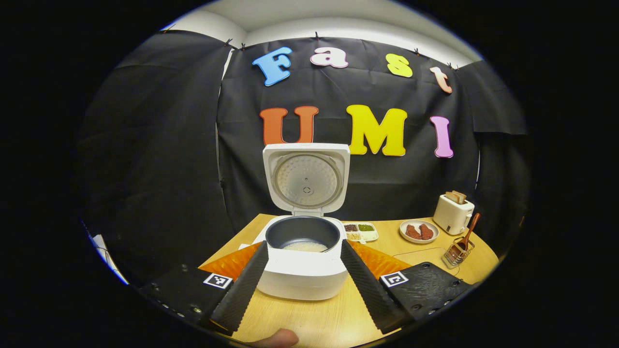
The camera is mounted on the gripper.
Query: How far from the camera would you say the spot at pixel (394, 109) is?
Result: 64.5 centimeters
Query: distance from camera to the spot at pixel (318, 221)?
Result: 43.0 centimeters
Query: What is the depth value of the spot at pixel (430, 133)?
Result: 63.3 centimeters
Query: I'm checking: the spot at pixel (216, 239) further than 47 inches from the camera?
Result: Nope
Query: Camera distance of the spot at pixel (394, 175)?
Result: 71.9 centimeters
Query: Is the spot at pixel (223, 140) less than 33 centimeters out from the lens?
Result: Nope
